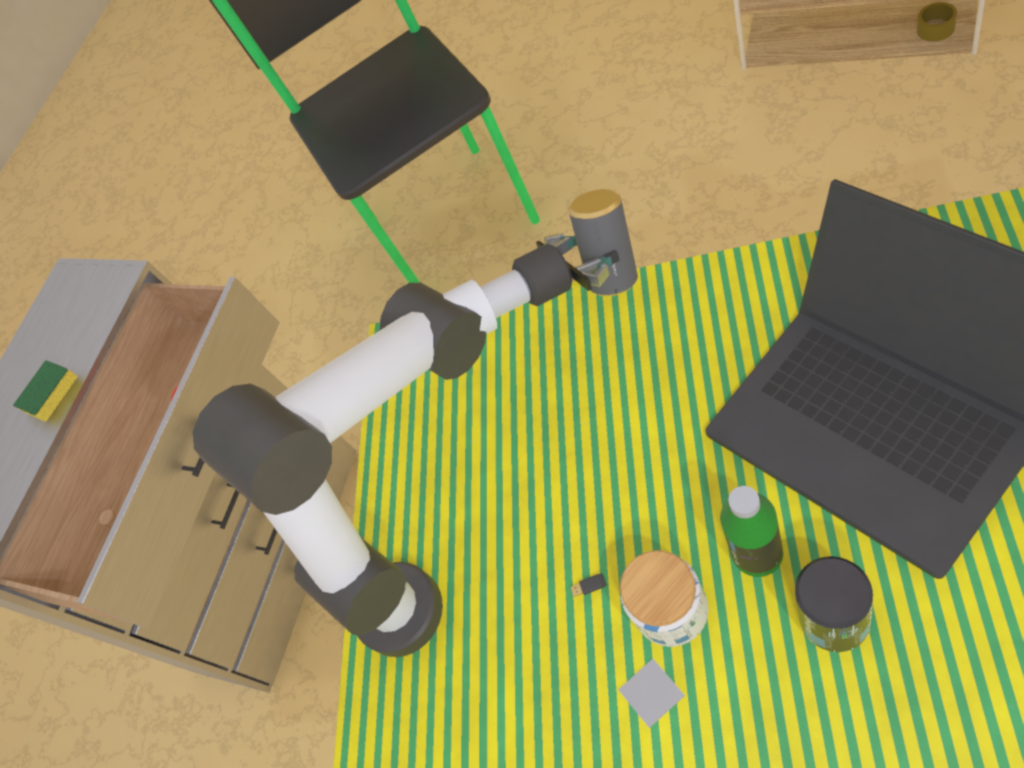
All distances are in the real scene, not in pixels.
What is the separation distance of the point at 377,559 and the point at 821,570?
18.82 inches

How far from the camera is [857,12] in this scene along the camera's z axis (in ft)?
7.987

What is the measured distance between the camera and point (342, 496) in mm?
2208

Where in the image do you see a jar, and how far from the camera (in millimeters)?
(664, 598), 935 millimeters

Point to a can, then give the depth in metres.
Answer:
[834,603], 0.865 metres

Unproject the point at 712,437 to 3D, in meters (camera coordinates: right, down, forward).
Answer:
(0.254, 0.068, 1.101)

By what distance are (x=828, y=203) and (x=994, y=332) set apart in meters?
0.234

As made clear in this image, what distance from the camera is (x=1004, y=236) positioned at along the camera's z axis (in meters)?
1.119

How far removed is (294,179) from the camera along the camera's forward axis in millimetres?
2884

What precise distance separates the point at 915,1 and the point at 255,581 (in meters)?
2.284

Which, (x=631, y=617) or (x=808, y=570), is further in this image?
(x=631, y=617)

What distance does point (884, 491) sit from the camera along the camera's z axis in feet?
3.280

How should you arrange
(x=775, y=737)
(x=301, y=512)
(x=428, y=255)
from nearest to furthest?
(x=301, y=512) < (x=775, y=737) < (x=428, y=255)

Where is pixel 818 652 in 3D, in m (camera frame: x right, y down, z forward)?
(0.335, 0.293, 0.950)

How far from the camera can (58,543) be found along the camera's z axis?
4.886ft

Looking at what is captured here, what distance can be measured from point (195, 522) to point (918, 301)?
1367mm

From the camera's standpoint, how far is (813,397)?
3.548ft

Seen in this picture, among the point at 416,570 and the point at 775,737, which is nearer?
the point at 775,737

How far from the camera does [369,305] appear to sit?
250.0 cm
